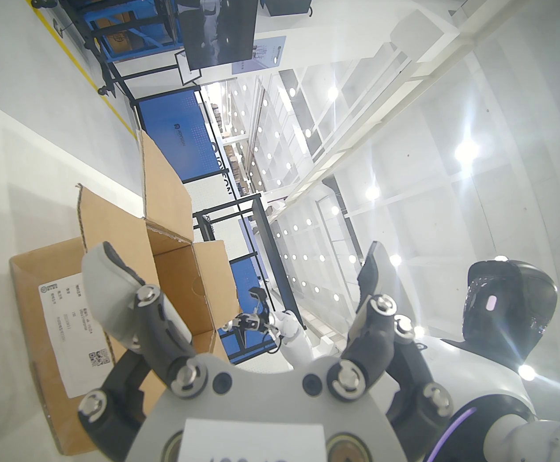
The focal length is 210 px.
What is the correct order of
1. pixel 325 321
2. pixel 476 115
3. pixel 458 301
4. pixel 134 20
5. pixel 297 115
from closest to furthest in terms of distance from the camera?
pixel 134 20 → pixel 476 115 → pixel 458 301 → pixel 297 115 → pixel 325 321

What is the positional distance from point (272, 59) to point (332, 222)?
14.830 feet

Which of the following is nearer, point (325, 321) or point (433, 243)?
point (433, 243)

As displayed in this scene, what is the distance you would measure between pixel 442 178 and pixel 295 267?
4727 millimetres

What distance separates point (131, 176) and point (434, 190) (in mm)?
5327

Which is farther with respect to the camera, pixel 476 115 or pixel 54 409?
pixel 476 115

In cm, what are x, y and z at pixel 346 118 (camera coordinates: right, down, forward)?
(153.9, -261.8, 498.1)

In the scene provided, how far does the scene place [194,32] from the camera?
192.3 centimetres

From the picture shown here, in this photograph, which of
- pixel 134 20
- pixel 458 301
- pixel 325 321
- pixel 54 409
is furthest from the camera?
pixel 325 321

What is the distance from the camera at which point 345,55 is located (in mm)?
3695

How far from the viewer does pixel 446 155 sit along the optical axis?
4.202m

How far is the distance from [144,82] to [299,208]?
5270 millimetres

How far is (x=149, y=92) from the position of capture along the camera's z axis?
3.039 meters

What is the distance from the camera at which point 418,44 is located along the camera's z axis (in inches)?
127.63

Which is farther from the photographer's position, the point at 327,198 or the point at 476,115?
the point at 327,198

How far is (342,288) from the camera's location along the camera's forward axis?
6.704 metres

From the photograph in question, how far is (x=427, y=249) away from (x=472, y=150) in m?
2.159

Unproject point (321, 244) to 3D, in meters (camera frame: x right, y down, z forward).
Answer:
(1.374, 0.447, 7.083)

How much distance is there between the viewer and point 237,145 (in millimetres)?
6130

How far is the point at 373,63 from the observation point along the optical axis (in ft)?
13.716

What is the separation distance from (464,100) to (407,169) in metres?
1.542

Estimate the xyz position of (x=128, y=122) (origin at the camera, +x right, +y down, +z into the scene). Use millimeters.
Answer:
(-2075, -1491, 2713)

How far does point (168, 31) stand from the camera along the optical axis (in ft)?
7.216
